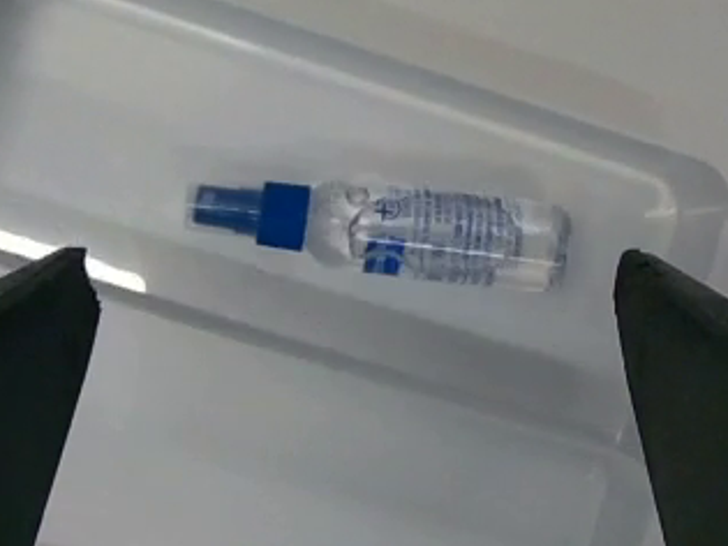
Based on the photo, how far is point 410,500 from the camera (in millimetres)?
330

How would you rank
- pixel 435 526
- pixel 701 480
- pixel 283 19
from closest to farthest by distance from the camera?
pixel 701 480 → pixel 283 19 → pixel 435 526

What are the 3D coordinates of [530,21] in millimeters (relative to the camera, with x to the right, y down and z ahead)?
(63, -95, 336)

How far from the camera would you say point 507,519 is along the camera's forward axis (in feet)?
1.099

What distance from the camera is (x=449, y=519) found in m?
0.332

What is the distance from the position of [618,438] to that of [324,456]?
107mm

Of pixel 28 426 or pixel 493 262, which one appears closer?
pixel 28 426

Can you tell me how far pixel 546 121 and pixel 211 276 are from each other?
0.434 feet

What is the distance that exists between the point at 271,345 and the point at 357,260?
0.138 ft

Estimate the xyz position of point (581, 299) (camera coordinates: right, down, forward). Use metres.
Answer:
(0.081, 0.009, 0.338)

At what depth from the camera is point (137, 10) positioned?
1.033 feet

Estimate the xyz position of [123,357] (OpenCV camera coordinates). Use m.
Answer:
(-0.082, 0.028, 0.317)

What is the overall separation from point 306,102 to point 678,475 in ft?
0.753

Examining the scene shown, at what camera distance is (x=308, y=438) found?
0.325 m

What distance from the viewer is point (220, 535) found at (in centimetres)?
32.2

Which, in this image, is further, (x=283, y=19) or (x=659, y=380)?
(x=283, y=19)

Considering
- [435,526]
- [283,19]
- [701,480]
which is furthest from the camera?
[435,526]

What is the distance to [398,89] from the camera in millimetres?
325

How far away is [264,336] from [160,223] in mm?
53

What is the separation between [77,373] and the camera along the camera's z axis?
14.6 centimetres

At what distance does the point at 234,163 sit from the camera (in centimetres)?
32.1

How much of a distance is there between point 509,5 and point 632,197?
86mm
